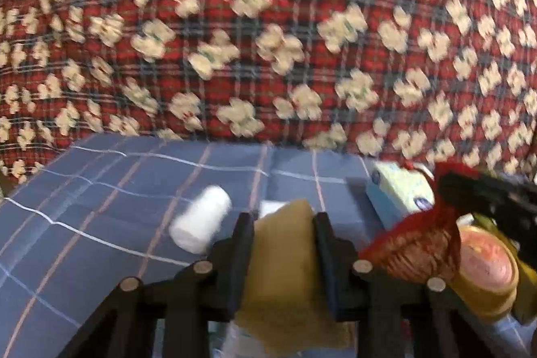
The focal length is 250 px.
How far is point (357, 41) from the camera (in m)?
0.348
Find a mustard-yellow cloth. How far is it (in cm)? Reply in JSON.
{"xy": [285, 285], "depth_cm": 7.8}
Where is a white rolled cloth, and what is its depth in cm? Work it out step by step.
Pixel: (201, 218)
Opposite edges: (187, 206), (217, 232)
Apparent size = sqrt((217 - 187)^2 + (232 - 206)^2) = 40 px
Real size ≈ 3.8 cm
Depth = focal length * real size / apparent size = 250 * 3.8 / 40 = 23.8 cm
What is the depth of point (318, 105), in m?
0.400
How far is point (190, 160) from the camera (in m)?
0.357
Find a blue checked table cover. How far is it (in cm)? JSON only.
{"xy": [88, 204], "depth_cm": 22.4}
